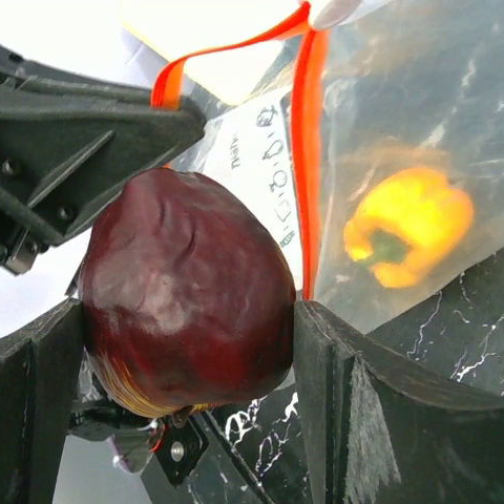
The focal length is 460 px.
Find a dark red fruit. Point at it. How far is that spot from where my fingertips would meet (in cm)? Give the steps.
Where the fingertips would meet: pixel (190, 309), depth ≈ 14.9 cm
Dark red fruit: pixel (188, 289), depth ≈ 12.7 cm
Ahead = object depth − fingertip depth = 12.7 − 14.9 = -2.2 cm
Right of the fingertips ≈ 0.1 cm
Down from the fingertips ≈ -0.8 cm
Total distance = √(ahead² + right² + down²) = √((-2.2)² + 0.1² + (-0.8)²) = 2.3 cm
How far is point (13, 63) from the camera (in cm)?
18.7
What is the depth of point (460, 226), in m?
0.345
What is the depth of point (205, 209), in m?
0.142
